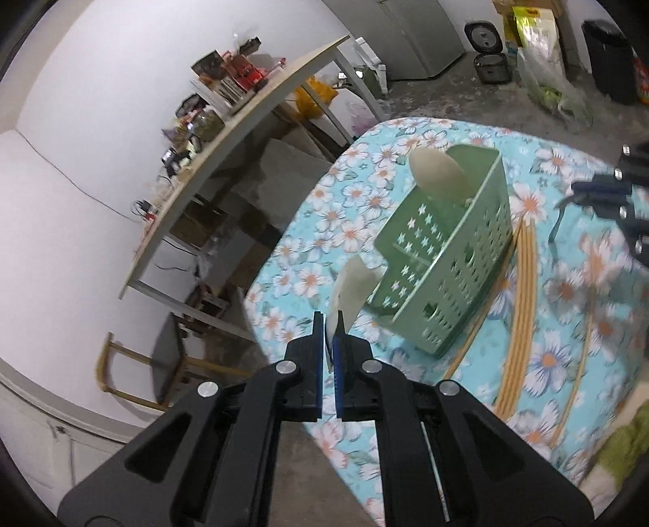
Pixel column 320, row 453 to pixel column 289, row 332, how far? Roughly is fine. Reply in plain English. The actual distance between pixel column 320, row 453 and pixel column 289, row 332 is close to 66 centimetres.
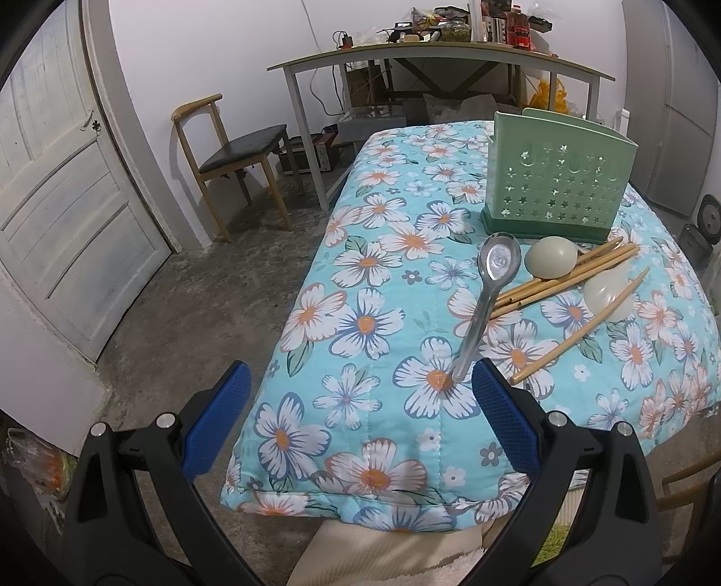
Pixel column 499, row 257 to pixel column 286, row 103, how far? Roughly is fine. Reply in plain English. The actual distance between pixel column 499, row 257 and pixel column 286, row 103 is close to 190 centimetres.
